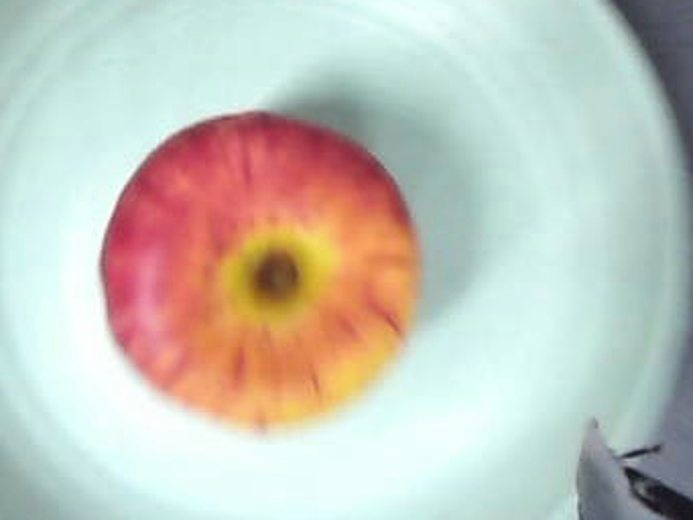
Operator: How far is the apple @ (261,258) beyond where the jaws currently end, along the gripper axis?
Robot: Approximately 55 mm.
